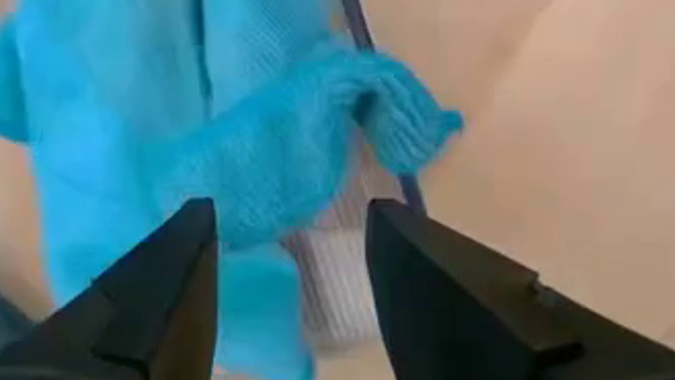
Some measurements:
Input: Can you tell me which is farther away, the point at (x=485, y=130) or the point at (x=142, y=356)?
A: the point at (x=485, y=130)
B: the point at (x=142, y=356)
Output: A
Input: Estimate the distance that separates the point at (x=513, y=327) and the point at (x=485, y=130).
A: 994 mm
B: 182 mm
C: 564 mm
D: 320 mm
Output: B
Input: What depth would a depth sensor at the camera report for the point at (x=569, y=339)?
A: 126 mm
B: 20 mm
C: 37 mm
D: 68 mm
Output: D
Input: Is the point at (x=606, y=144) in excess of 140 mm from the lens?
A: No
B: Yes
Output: B
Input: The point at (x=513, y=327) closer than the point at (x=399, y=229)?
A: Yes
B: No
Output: A
